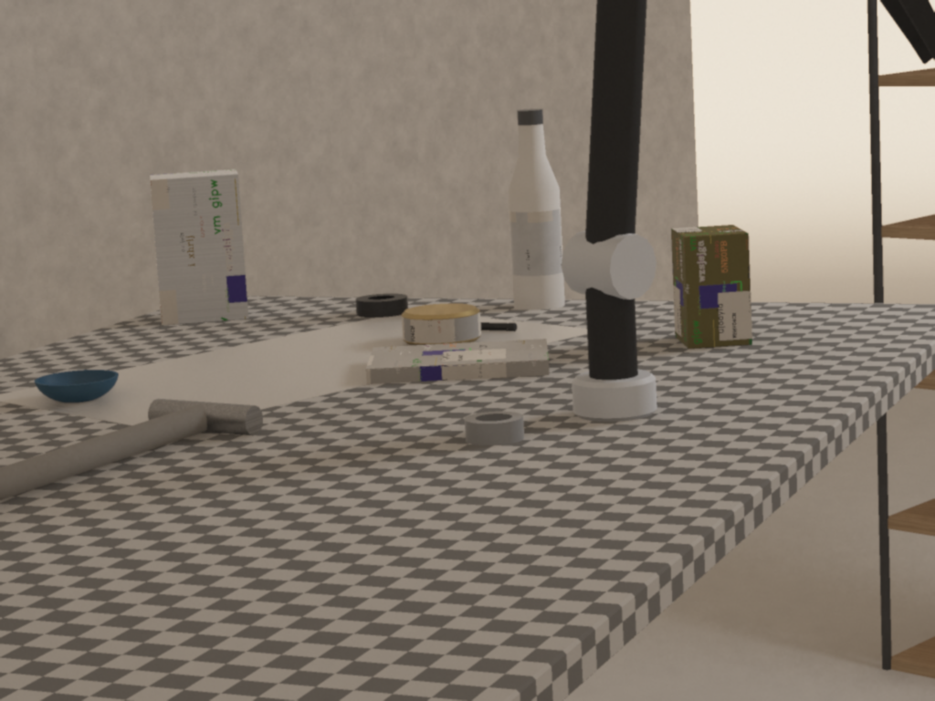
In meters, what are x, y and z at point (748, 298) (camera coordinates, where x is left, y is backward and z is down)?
(-0.288, -2.270, -0.053)

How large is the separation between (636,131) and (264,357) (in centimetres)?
60.0

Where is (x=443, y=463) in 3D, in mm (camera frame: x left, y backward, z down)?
(20, -1819, 93)

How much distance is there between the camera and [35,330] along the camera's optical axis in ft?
18.738

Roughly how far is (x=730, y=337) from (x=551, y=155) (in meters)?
4.864

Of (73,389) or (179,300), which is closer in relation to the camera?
(73,389)

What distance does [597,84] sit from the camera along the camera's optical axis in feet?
6.324

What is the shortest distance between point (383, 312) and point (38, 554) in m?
1.028

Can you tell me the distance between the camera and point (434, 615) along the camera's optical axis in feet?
4.579

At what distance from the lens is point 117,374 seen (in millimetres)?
2182

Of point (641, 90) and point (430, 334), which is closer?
point (641, 90)

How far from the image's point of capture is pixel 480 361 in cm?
218.1

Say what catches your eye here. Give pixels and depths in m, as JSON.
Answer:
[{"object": "book", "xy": [457, 361], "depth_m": 2.188}]

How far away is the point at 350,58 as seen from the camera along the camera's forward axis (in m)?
6.433

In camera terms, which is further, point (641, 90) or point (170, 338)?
point (170, 338)

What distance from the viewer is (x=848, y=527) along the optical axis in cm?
463.2

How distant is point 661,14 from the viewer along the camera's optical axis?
24.430 feet

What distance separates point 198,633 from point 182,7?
4757 millimetres
